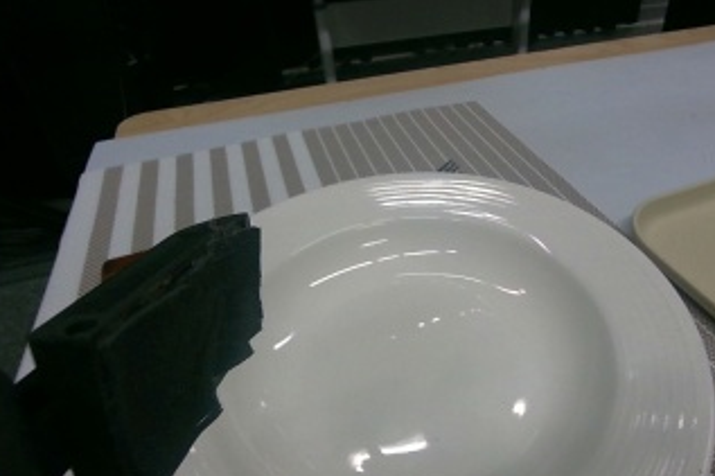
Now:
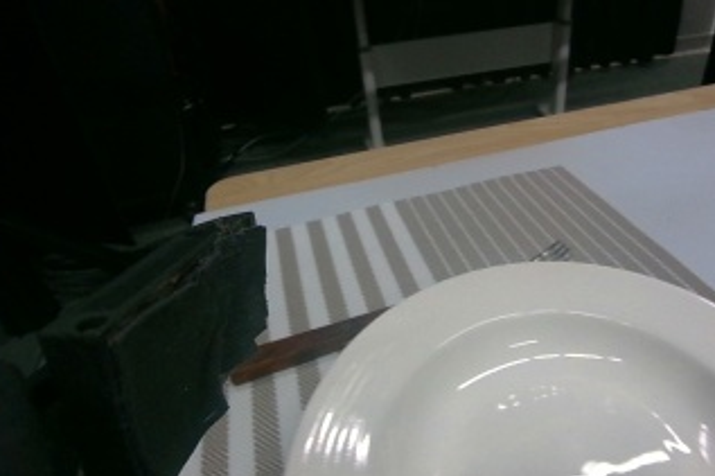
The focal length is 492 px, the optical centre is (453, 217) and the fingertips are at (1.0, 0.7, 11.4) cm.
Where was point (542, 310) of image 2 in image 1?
[412, 215]
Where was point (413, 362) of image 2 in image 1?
[272, 260]
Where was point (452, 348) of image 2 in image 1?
[312, 251]
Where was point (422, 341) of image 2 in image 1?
[285, 242]
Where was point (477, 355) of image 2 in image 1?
[337, 255]
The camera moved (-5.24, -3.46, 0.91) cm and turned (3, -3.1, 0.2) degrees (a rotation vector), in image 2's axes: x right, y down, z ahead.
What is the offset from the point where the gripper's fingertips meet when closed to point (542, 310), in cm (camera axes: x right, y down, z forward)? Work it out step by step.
Match in image 1: (412, 215)
Lens distortion: small
Without the rotation = (412, 215) rotated by (-3, 3.1, -0.2) degrees = (439, 241)
Shift in x = 439 − 542 = -103 px
Pixels from centre = 439 − 453 = -14 px
Depth = (focal length × move right − pixels from centre × move ahead) ÷ shift = (492 × (-5.24) − (-14) × 0.91) ÷ (-103) = (-2578.08 − (-12.74)) ÷ (-103) = -2565.34 ÷ (-103) = 24.9 cm
Right of the camera = (x − centre x) × depth ÷ focal length = (542 − 453) × 24.9 ÷ 492 = 4.5 cm
Down from the camera = (y − centre y) × depth ÷ focal length = (310 − 217) × 24.9 ÷ 492 = 4.7 cm
Offset = (right, down, depth) − fingertips = (4.5, 4.7, 24.9) − (1.0, 0.7, 11.4) = (3.5, 4.0, 13.5) cm
Is that point where the fingertips would close? no
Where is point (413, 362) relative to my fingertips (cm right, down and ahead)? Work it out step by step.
Match in image 1: (272, 260)
Lens distortion: small
Without the rotation = (272, 260) rotated by (-3, 3.1, -0.2) degrees = (301, 286)
Shift in x = 301 − 413 = -112 px
Pixels from centre = 301 − 453 = -152 px
Depth = (focal length × move right − pixels from centre × move ahead) ÷ shift = (492 × (-5.24) − (-152) × 0.91) ÷ (-112) = (-2578.08 − (-138.32)) ÷ (-112) = -2439.76 ÷ (-112) = 21.8 cm
Right of the camera = (x − centre x) × depth ÷ focal length = (413 − 453) × 21.8 ÷ 492 = -1.8 cm
Down from the camera = (y − centre y) × depth ÷ focal length = (362 − 217) × 21.8 ÷ 492 = 6.4 cm
Offset = (right, down, depth) − fingertips = (-1.8, 6.4, 21.8) − (1.0, 0.7, 11.4) = (-2.8, 5.7, 10.4) cm
Is that point where the fingertips would close? no
